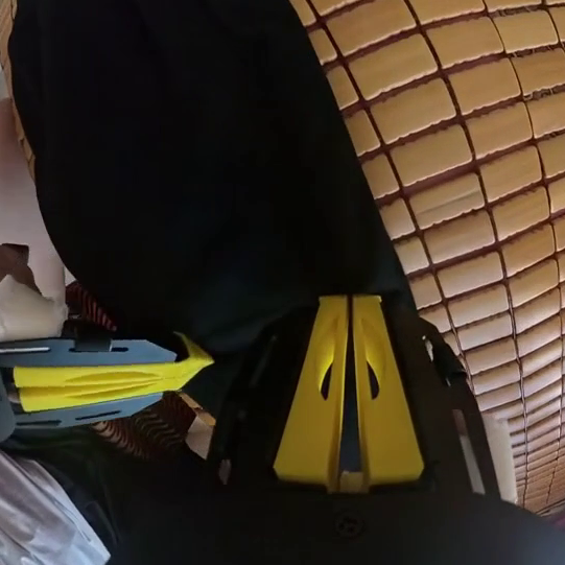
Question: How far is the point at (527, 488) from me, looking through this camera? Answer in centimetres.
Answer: 25.1 centimetres

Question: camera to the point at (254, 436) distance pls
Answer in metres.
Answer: 0.067 metres

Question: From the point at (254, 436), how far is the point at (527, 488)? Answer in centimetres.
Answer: 47.2 centimetres

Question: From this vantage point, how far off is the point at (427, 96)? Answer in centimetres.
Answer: 12.6 centimetres

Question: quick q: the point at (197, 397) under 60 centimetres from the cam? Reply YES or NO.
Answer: YES

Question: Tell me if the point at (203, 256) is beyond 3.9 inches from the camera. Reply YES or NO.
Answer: YES

